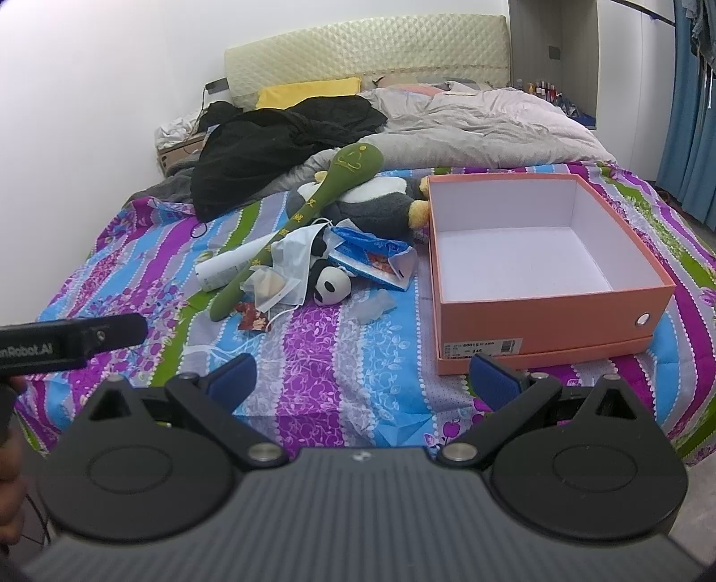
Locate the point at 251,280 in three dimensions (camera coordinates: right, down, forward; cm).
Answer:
(-17.9, 0.3, 52.2)

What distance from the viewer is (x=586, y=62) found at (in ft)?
4.361

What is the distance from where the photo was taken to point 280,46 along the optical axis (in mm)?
1673

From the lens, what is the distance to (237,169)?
78.4cm

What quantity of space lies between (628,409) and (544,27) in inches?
96.32

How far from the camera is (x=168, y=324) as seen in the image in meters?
0.507

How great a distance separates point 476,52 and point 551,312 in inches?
79.40

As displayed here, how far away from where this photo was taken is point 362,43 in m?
1.664

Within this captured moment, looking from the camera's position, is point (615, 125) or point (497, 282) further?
point (615, 125)

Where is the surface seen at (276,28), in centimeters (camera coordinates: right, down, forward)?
(-55.1, -161.3, 164.5)

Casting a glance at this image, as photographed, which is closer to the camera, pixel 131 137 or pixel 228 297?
pixel 228 297

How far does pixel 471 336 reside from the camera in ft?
1.123

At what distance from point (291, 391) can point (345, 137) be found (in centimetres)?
70.0

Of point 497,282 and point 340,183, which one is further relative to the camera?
point 340,183

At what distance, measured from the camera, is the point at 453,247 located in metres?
0.592

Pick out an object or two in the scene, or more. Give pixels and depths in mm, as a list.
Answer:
- open orange cardboard box [550,313]: 310 mm

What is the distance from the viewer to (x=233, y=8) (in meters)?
1.523

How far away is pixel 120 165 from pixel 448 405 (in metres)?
1.972
